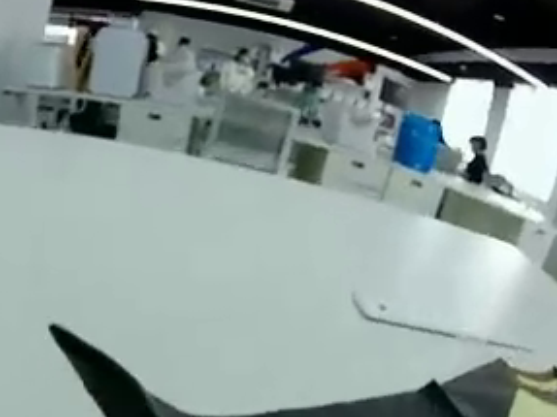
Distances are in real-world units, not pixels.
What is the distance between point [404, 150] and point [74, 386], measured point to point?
273.7 cm
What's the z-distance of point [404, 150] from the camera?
270.8 cm
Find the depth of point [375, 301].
45.8 cm
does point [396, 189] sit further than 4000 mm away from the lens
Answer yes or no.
no
